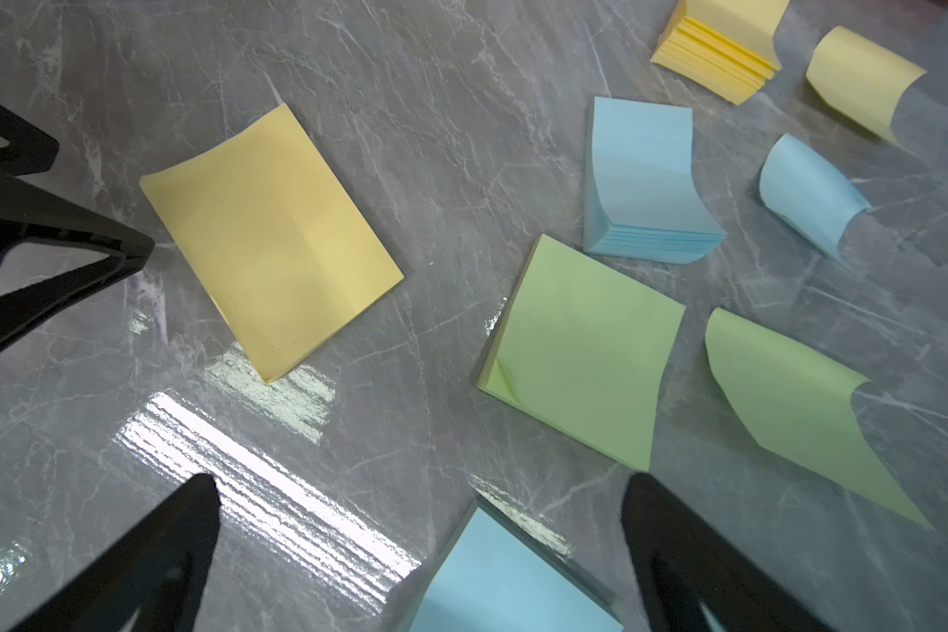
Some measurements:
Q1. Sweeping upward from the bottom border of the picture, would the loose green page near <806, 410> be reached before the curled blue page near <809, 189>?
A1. yes

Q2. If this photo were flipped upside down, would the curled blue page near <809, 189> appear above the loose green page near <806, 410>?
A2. no

